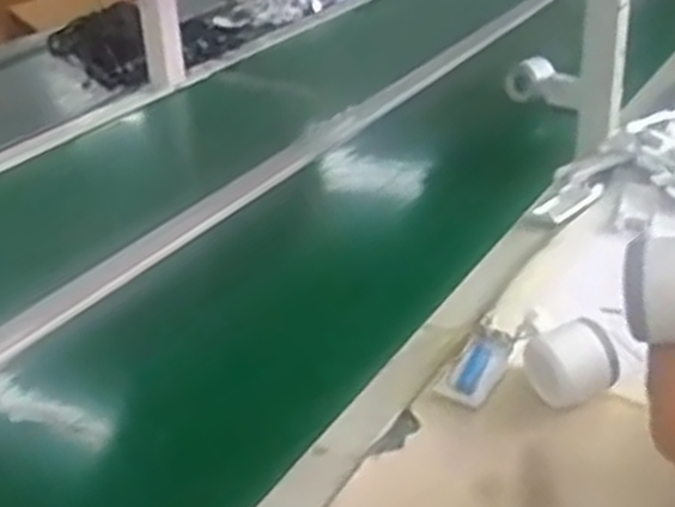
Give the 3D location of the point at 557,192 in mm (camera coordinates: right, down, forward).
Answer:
(245, -68, 1064)

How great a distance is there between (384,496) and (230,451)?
3.029ft

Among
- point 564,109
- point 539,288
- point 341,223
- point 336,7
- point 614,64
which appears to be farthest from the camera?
point 336,7

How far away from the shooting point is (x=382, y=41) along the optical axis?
186.3cm

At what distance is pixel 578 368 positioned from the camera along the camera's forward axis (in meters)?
0.70

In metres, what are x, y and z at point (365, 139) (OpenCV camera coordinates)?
(0.043, -0.174, 1.461)

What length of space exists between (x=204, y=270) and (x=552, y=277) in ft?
2.42

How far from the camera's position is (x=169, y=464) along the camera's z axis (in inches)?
59.96

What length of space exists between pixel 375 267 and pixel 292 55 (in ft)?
1.50

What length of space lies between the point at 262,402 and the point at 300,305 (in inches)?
6.79

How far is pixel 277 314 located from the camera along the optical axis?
1519 mm

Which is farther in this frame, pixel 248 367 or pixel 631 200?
pixel 248 367

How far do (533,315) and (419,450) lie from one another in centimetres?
14.3

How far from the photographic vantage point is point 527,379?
741mm

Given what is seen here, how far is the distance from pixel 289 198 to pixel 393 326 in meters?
0.26

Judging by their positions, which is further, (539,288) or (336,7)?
(336,7)

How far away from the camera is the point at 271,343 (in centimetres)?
152.7

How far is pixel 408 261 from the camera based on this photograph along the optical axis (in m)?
1.48

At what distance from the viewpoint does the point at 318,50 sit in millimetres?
1747

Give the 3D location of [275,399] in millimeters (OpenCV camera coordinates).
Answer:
(-100, 236, 1544)

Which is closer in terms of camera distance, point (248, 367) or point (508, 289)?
point (508, 289)

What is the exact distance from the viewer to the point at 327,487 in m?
0.67

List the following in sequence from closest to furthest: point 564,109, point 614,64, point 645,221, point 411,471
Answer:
point 411,471
point 645,221
point 614,64
point 564,109
